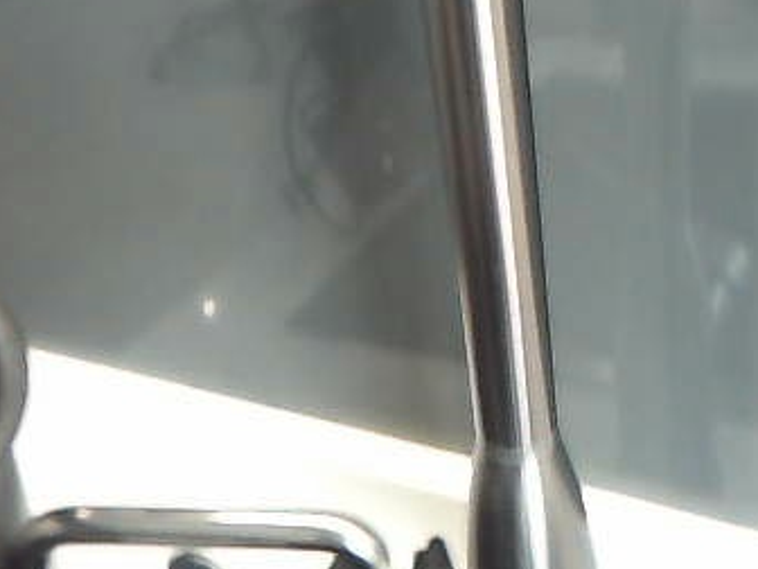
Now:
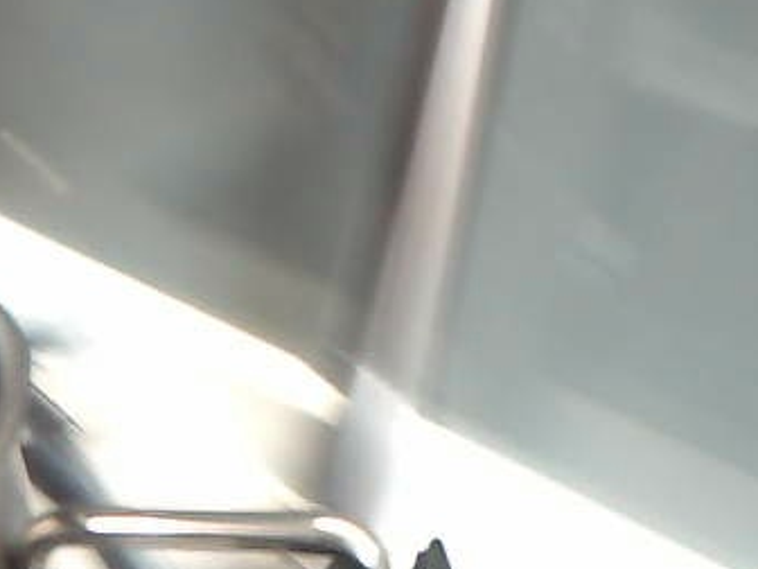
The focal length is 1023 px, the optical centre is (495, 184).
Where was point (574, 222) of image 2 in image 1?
[679, 247]
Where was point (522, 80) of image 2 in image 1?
[588, 114]
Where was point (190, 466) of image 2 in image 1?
hidden
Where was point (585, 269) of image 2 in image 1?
[704, 294]
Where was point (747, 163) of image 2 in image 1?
out of view
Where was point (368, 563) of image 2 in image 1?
on the gripper
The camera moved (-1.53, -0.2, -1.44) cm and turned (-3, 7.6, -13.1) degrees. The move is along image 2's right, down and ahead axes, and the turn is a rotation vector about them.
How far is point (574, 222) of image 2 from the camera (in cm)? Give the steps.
Match in image 1: (679, 247)
Lens distortion: small
Corrected for the turn = (679, 247) rotated by (3, -7.6, 13.1) degrees = (530, 217)
Disparity in x = 530 - 574 = -44 px
Pixels from centre = 530 - 495 = 35 px
Depth = (focal length × move right - pixels from centre × move ahead) / disparity = (1023 × (-1.53) - 35 × (-1.44)) / (-44) = (-1565.19 - (-50.4)) / (-44) = -1514.79 / (-44) = 34.4 cm
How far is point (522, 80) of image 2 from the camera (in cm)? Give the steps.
Match in image 1: (588, 114)
Lens distortion: small
Corrected for the turn = (588, 114) rotated by (3, -7.6, 13.1) degrees = (473, 68)
Disparity in x = 473 - 522 = -49 px
Pixels from centre = 473 - 495 = -22 px
Depth = (focal length × move right - pixels from centre × move ahead) / disparity = (1023 × (-1.53) - (-22) × (-1.44)) / (-49) = (-1565.19 - 31.68) / (-49) = -1596.87 / (-49) = 32.6 cm
